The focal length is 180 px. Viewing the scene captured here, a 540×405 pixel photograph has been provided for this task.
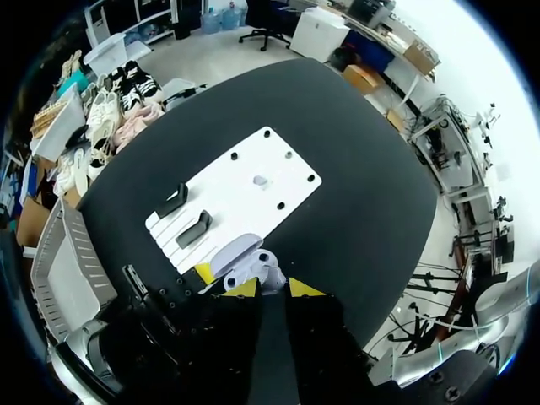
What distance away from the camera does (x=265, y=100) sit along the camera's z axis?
0.35 meters

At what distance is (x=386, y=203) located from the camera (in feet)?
1.20

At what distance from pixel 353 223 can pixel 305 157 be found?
6.47 inches

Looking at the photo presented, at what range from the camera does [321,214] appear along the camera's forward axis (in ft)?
1.06

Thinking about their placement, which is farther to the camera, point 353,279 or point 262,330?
point 353,279

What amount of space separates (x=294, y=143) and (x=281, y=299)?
299 mm

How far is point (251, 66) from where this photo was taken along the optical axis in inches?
53.32

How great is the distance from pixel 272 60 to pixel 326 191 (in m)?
1.96

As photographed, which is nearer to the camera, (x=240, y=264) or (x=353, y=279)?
(x=240, y=264)

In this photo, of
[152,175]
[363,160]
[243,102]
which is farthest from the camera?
[363,160]

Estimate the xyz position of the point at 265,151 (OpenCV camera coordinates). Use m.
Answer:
(-0.016, -0.113, 0.318)

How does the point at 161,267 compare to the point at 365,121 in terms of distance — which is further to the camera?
the point at 365,121

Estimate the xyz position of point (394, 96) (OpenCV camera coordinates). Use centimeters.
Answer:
(181.7, -173.9, 179.5)

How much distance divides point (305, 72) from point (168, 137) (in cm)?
42.7

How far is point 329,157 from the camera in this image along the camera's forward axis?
1.159 ft

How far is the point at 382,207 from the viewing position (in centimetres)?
35.9

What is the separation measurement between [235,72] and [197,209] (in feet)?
5.60

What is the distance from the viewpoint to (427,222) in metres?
0.39

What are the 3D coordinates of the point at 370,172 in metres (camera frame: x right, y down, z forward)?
(0.230, -0.093, 0.371)

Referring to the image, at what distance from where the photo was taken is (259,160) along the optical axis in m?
0.31

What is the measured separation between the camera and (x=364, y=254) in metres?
0.33

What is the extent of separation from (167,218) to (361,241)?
36.9cm

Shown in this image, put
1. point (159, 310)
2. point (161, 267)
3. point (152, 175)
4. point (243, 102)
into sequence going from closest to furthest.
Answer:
1. point (159, 310)
2. point (161, 267)
3. point (152, 175)
4. point (243, 102)
